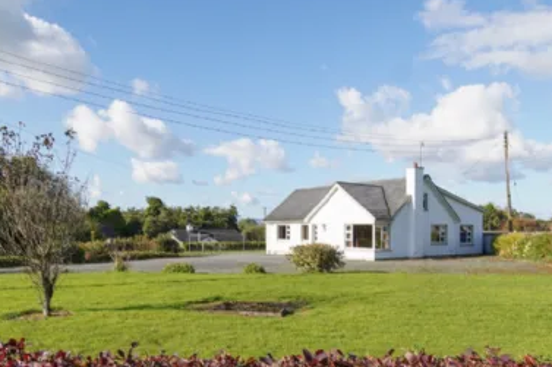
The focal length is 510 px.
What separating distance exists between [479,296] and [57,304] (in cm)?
1038

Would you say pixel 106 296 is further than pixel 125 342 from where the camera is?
Yes

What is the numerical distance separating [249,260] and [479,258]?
46.8 ft

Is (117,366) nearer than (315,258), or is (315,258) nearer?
(117,366)

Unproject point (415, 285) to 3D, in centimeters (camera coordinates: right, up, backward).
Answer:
(420, -311, -1523)

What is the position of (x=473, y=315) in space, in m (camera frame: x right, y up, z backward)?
(3.89, -2.60, -9.85)

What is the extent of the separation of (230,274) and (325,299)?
910 centimetres

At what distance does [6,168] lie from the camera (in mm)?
11204

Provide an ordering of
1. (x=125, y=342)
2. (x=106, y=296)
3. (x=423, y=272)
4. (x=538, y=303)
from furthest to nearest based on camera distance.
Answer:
(x=423, y=272), (x=106, y=296), (x=538, y=303), (x=125, y=342)

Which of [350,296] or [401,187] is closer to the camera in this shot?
[350,296]

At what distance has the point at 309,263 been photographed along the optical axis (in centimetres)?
2108

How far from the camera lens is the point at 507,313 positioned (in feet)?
32.7

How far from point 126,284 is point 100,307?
5.13 metres

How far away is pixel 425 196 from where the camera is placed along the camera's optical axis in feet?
111

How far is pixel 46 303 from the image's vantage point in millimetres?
10379

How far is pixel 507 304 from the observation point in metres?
11.2

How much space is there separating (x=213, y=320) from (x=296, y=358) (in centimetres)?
654

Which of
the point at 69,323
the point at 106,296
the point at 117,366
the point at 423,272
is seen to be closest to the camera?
the point at 117,366

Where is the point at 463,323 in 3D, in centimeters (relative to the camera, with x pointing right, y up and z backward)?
(336, -253, -897)

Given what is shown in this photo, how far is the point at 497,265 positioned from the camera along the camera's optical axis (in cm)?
2515

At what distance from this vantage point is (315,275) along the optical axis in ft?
63.2

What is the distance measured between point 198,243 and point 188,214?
65.9 feet

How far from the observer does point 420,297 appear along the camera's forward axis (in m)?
12.5
